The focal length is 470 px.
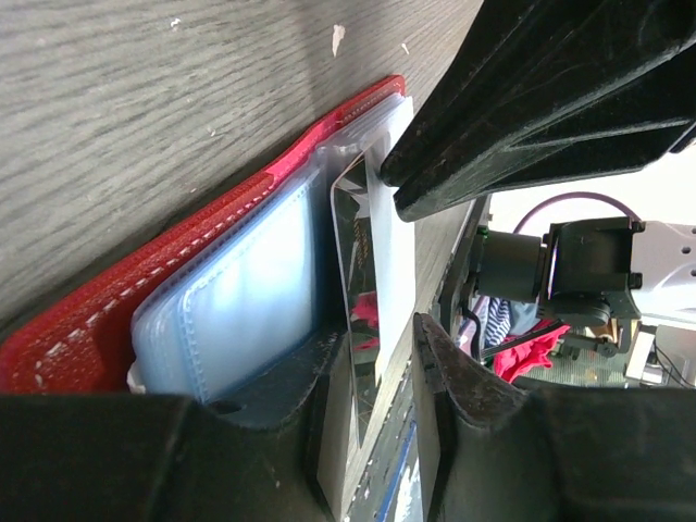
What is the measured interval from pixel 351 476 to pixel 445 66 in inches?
8.40

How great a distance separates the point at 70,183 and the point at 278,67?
0.056 meters

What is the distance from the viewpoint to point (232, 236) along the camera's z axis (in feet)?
0.282

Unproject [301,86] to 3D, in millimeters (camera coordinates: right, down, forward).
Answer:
(-11, -43, 116)

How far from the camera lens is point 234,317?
0.084m

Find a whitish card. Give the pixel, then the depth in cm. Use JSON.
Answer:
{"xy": [398, 250], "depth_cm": 16.2}

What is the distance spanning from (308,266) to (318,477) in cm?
4.9

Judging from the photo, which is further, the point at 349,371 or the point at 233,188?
the point at 349,371

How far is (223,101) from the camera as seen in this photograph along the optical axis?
91 mm

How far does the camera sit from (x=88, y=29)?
64 millimetres

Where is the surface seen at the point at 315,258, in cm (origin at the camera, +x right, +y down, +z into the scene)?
(-0.7, -0.1, 11.4)

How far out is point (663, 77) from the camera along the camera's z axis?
11.2cm

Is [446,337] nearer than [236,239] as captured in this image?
No

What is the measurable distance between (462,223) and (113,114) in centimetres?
36.8

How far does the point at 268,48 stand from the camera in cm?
10.1

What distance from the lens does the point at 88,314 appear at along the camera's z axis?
64 millimetres

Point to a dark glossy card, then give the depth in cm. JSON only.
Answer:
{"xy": [355, 272], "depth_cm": 12.8}

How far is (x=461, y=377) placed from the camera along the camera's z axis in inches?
3.46
